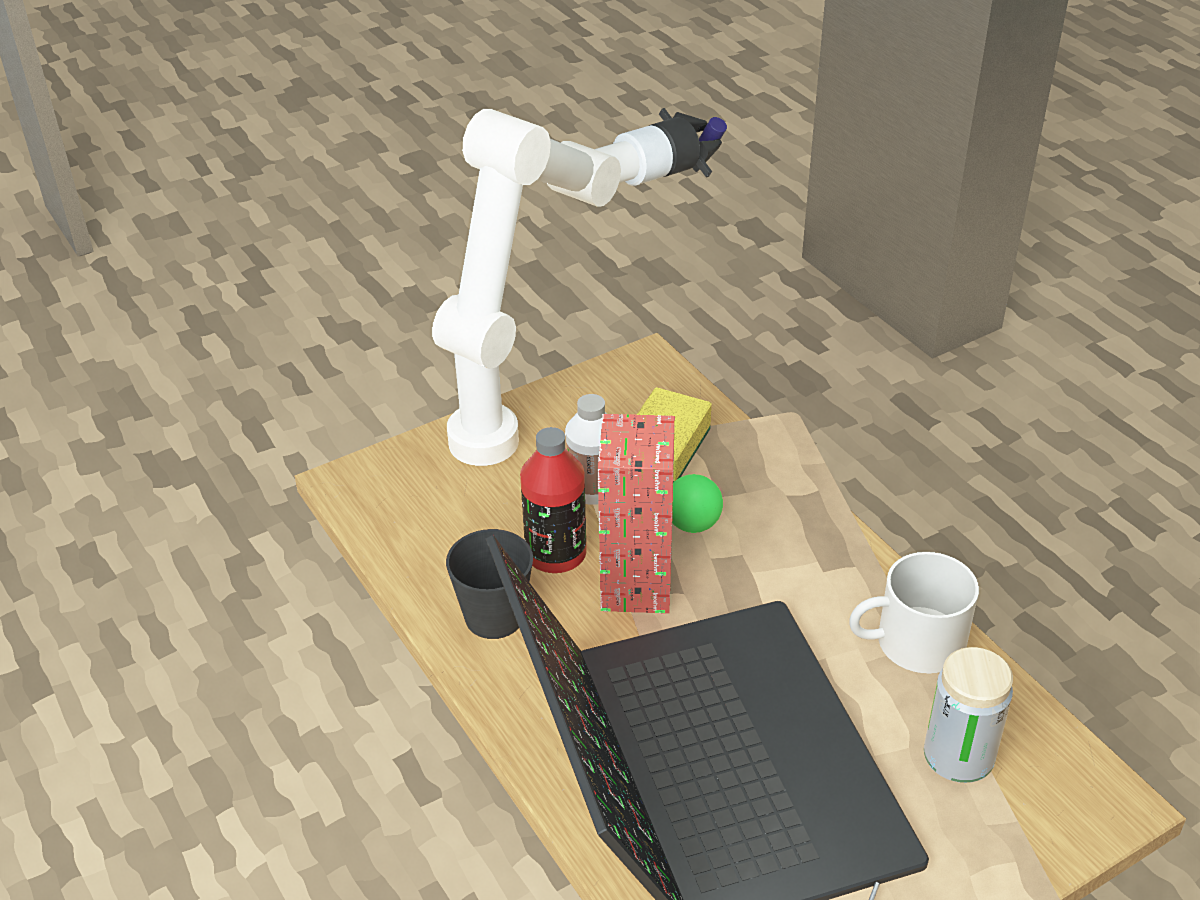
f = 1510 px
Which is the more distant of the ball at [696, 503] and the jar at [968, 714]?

The ball

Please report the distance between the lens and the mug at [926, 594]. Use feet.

5.1 feet

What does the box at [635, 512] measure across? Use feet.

0.2 feet

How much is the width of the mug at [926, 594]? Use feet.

0.3 feet

